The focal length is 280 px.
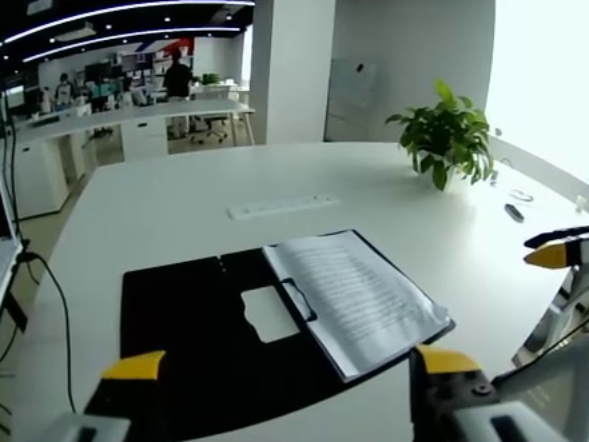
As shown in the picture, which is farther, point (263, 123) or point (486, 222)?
point (263, 123)

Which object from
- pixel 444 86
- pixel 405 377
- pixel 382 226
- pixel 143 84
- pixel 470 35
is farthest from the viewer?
pixel 143 84

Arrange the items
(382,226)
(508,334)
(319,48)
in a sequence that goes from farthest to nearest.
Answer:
(319,48)
(382,226)
(508,334)

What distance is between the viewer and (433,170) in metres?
0.85

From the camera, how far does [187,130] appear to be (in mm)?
4209

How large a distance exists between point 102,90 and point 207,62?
284.2 cm

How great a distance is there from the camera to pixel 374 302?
1.382ft

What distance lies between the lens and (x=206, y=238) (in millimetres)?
566

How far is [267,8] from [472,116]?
2.62 meters

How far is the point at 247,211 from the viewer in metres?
0.68

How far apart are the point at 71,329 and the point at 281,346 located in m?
0.33

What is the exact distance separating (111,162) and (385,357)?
4.16m

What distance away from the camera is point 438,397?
2.66 inches

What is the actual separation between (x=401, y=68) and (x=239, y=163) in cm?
268.5

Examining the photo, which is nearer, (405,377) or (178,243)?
(405,377)

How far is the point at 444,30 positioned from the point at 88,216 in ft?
10.49

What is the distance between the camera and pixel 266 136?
2.94 metres

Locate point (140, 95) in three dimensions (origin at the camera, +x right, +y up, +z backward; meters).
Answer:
(-2.116, 1.752, -3.202)

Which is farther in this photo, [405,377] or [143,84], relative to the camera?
[143,84]

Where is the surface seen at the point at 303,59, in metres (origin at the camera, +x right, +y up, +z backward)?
(0.107, 1.733, -2.666)

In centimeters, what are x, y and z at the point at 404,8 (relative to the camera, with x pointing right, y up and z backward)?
(129.5, 249.1, -241.6)

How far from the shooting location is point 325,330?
370 mm

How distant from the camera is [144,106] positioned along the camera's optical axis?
278.1 centimetres
